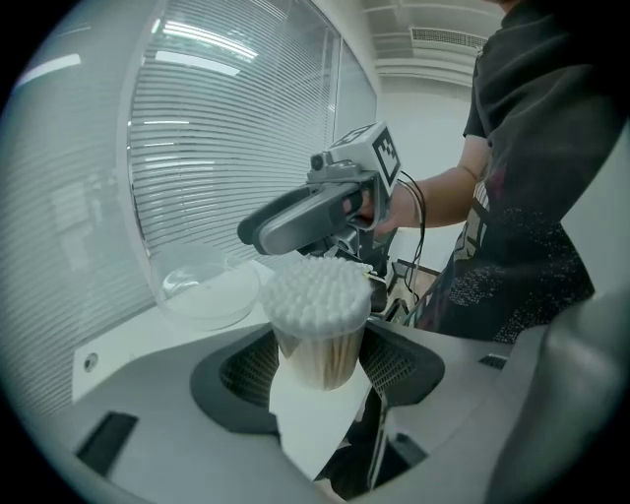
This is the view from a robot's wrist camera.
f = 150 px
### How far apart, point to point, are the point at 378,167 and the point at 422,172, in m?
approximately 2.14 m

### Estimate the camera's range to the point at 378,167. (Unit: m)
approximately 0.12 m

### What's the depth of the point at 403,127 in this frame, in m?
approximately 1.41 m

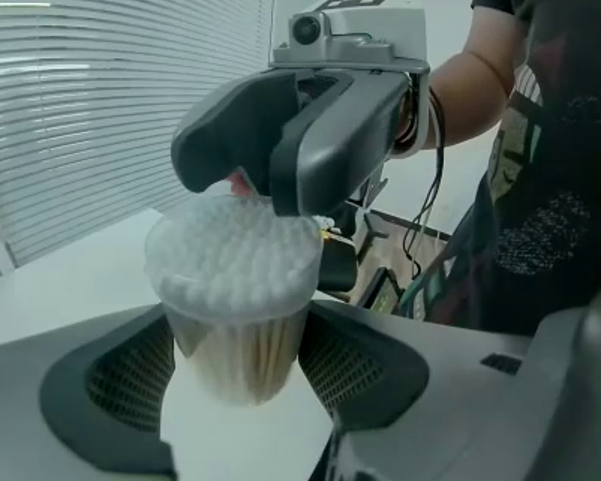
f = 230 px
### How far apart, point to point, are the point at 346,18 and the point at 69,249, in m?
approximately 0.60 m

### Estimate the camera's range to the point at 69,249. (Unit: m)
approximately 0.33 m

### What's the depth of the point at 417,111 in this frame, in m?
approximately 0.12 m

